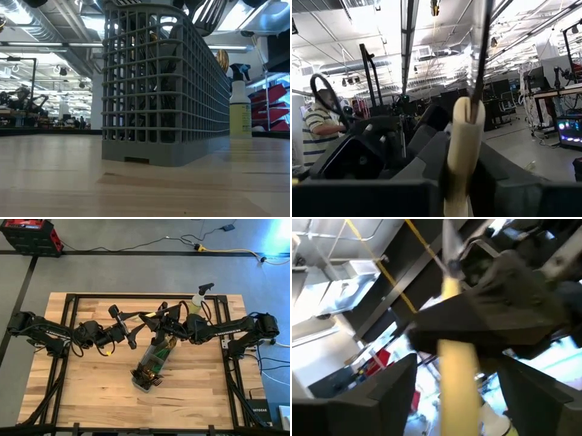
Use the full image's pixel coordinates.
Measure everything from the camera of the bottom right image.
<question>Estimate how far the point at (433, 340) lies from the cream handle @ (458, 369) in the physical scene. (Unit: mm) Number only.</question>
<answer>20</answer>
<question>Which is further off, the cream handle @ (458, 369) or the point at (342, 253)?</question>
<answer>point at (342, 253)</answer>
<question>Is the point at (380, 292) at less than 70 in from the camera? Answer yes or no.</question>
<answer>No.</answer>
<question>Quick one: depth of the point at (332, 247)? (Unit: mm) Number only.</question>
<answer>2818</answer>
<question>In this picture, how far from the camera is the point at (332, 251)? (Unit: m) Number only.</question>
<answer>2.899</answer>
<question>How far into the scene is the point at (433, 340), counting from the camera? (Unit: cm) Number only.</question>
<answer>9.8</answer>
